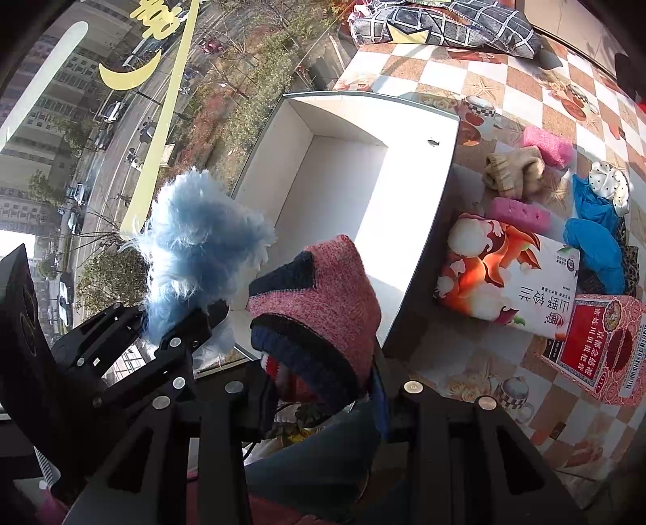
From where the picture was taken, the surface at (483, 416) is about 5.7 centimetres away.
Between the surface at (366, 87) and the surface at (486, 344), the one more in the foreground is the surface at (486, 344).
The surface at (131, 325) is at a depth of 13.0 centimetres.
